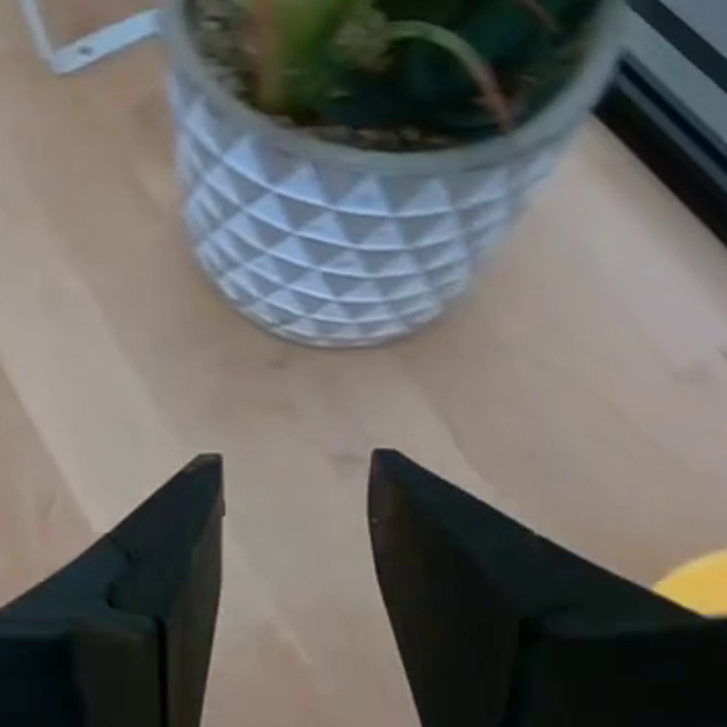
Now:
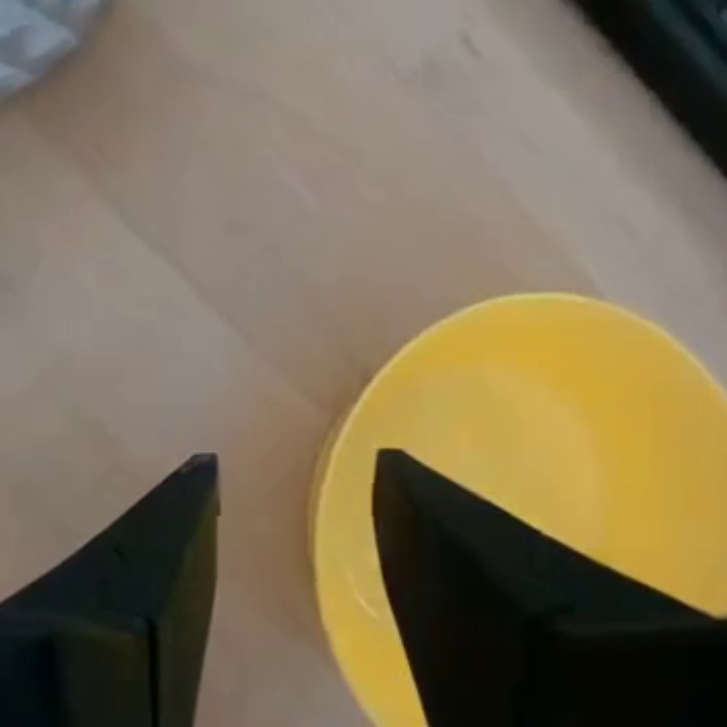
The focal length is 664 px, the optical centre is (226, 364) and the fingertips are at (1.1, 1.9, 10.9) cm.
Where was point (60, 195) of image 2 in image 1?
[406, 407]
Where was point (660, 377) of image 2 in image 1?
out of view
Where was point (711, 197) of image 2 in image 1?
out of view
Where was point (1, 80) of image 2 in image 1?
[383, 321]
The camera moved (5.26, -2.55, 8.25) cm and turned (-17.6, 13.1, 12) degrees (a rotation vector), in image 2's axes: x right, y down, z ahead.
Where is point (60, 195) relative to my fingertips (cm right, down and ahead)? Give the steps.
Same point in image 1: (406, 407)
Lens distortion: small
Without the rotation = (406, 407) rotated by (17.6, -13.1, -12) degrees = (237, 179)
Disparity in x = 237 - 60 = 177 px
Pixels from centre = 237 - 226 = 11 px
Depth = (focal length * move right - pixels from centre * move ahead) / disparity = (664 * 5.26 - 11 * 8.25) / 177 = (3492.64 - 90.75) / 177 = 3401.89 / 177 = 19.2 cm
Right of the camera = (x - centre x) * depth / focal length = (60 - 226) * 19.2 / 664 = -4.8 cm
Down from the camera = (y - centre y) * depth / focal length = (195 - 364) * 19.2 / 664 = -4.9 cm
From the fingertips = (right, down, depth) - fingertips = (-4.8, -4.9, 19.2) - (1.1, 1.9, 10.9) = (-5.9, -6.8, 8.3) cm
Between the fingers? no
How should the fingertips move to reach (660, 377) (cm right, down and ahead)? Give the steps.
Same point in image 1: out of view, so can't triangulate
Depth by eye ~ 18.6 cm
Right of the camera = (x - centre x) * depth / focal length = (660 - 226) * 18.6 / 664 = 12.2 cm
Down from the camera = (y - centre y) * depth / focal length = (377 - 364) * 18.6 / 664 = 0.4 cm
From the fingertips = (right, down, depth) - fingertips = (12.2, 0.4, 18.6) - (1.1, 1.9, 10.9) = (11.1, -1.5, 7.7) cm
Between the fingers? no
